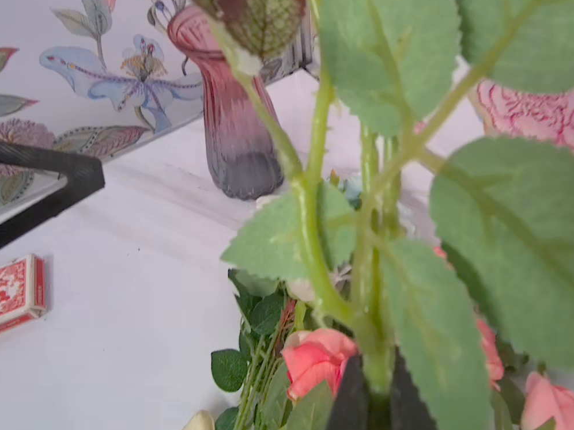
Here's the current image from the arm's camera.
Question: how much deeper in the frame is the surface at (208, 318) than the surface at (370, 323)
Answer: around 37.0 centimetres

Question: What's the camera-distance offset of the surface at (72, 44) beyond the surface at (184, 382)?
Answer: around 12.0 centimetres

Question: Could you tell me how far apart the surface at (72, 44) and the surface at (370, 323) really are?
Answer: around 58.6 centimetres

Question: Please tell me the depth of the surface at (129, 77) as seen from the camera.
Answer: around 61.1 centimetres

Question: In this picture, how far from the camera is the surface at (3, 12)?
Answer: around 48.9 centimetres

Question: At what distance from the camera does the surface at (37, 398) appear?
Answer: around 43.7 centimetres

